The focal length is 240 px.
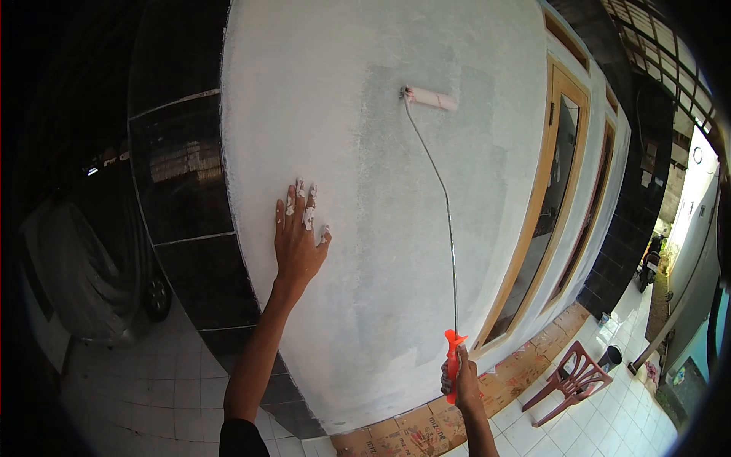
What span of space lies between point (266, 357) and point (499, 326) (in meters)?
2.086

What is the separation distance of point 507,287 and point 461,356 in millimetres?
681

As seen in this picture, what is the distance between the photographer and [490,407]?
1.249 m

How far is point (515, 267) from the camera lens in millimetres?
834

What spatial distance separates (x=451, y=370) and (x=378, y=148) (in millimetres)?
430

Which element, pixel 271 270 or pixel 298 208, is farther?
pixel 271 270

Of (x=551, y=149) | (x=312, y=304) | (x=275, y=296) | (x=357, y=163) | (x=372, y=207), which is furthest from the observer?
(x=551, y=149)

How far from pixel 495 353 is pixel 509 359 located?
449mm

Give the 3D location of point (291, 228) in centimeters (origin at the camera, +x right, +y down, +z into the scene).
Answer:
(-14.3, -0.8, 36.9)

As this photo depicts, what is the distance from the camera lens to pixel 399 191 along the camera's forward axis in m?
0.470

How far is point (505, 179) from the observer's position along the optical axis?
582mm

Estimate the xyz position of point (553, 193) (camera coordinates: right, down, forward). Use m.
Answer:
(0.711, -0.165, 0.745)

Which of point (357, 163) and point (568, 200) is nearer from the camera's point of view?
point (357, 163)

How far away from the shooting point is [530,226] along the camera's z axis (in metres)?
0.753

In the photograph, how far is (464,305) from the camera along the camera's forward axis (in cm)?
78.8

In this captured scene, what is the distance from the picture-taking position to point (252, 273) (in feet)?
1.376

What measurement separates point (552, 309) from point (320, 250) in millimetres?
2301

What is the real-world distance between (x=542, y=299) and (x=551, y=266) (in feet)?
1.196

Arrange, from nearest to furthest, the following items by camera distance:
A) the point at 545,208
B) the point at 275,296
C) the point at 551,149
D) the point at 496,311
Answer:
the point at 275,296, the point at 551,149, the point at 545,208, the point at 496,311

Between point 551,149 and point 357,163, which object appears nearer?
point 357,163

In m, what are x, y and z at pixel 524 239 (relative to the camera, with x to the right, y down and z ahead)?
(0.559, 0.023, 0.772)

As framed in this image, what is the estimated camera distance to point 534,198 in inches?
26.97

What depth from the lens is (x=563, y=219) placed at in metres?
0.896
